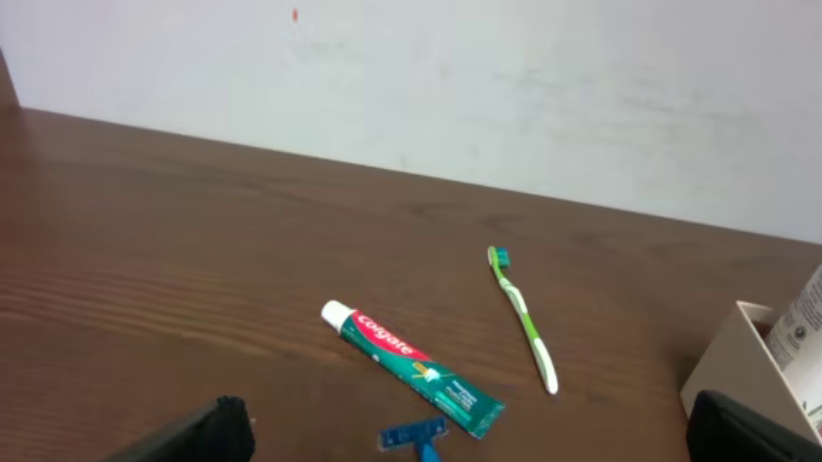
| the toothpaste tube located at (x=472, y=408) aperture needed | 22 mm |
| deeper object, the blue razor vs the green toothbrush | The green toothbrush |
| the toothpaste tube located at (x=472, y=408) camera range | 292 mm |
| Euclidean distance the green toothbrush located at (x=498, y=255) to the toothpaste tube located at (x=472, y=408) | 191 mm |
